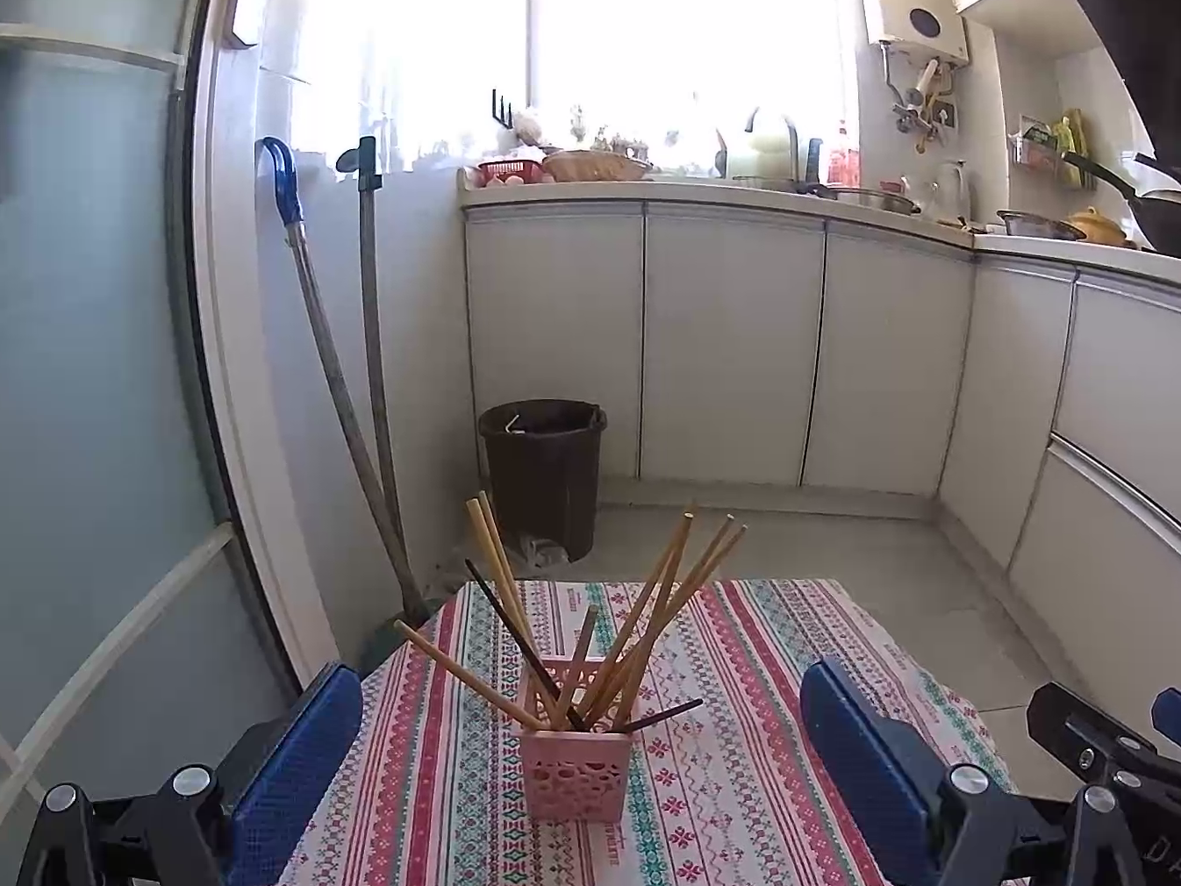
**For the pink perforated holder at <576, 774> to reach the location of the dark waste bin at <542, 446>, what distances along the camera's left/right, up/down and forward/back are needed?**
Left by 73 mm, up by 296 mm, forward by 678 mm

**Is the dark waste bin at <542, 446> too wide to grasp if the fingers open to 400 mm?**
No

